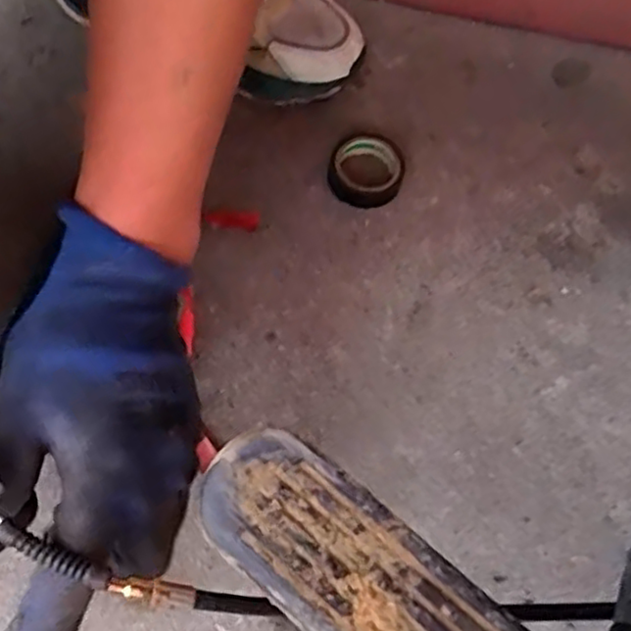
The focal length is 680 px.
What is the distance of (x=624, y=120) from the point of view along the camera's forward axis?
21.33 inches

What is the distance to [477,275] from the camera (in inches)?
18.94

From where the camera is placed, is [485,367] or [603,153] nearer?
[485,367]

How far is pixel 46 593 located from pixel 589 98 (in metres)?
0.524

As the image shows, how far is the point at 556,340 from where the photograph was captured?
462 mm

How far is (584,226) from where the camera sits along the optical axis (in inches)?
19.62

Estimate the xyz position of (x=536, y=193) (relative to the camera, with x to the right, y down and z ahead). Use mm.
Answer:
(165, -92, 511)

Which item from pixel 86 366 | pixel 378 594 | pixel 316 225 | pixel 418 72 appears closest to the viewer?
pixel 378 594

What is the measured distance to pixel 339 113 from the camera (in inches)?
20.79

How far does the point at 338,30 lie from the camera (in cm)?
48.8

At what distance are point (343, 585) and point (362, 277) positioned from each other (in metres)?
0.315

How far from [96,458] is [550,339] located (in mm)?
320

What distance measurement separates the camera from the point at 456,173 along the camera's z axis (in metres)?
0.514

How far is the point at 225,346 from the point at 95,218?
18.8 centimetres

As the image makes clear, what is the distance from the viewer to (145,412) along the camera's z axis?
26.1 centimetres

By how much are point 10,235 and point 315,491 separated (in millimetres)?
362

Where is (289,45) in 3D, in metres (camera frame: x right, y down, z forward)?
(-0.019, -0.198, 0.485)

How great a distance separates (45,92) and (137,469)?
0.375 m

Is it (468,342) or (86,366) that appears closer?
(86,366)

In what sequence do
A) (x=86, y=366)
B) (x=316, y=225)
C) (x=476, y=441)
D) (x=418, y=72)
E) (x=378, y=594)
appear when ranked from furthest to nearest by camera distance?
1. (x=418, y=72)
2. (x=316, y=225)
3. (x=476, y=441)
4. (x=86, y=366)
5. (x=378, y=594)

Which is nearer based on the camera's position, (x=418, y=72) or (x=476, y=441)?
(x=476, y=441)

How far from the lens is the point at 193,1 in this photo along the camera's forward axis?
0.857ft

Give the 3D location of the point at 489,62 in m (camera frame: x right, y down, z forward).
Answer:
(0.144, -0.210, 0.555)
